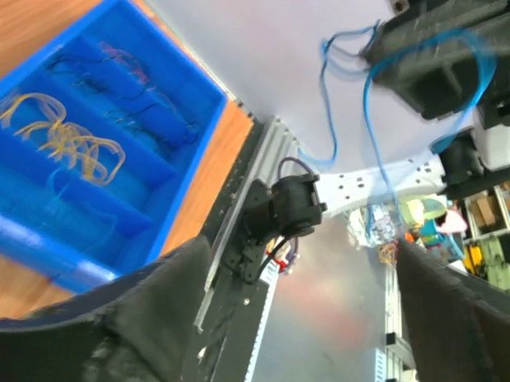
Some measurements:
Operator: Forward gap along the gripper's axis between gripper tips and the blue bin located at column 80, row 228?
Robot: 0.146 m.
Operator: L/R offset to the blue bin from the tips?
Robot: 0.246 m left.
